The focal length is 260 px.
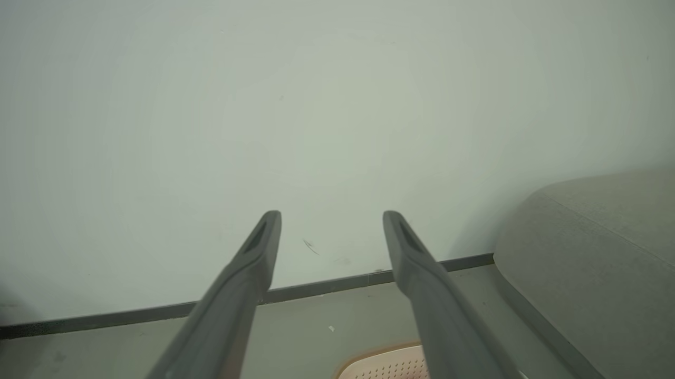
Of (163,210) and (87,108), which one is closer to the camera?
(87,108)

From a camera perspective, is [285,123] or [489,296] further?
[489,296]

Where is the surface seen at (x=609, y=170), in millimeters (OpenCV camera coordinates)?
(766, -30, 681)

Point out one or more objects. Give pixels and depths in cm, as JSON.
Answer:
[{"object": "seat", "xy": [601, 252], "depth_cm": 40.6}]

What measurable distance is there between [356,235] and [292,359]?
299 millimetres

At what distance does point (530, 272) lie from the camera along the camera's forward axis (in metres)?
0.530

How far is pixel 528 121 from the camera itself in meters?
0.568

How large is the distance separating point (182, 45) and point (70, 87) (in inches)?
7.80

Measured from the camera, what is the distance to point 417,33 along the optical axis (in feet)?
1.456

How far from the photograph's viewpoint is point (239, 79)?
432mm

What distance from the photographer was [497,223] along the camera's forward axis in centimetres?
71.3

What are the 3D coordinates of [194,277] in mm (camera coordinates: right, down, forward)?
(-343, 234, 617)

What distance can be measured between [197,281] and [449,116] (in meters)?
0.697

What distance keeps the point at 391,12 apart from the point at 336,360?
26.36 inches

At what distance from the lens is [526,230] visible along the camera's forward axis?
1.786 ft

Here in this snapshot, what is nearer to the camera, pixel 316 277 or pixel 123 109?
pixel 123 109

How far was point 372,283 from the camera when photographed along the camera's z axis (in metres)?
0.707

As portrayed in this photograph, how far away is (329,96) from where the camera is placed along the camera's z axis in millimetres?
471
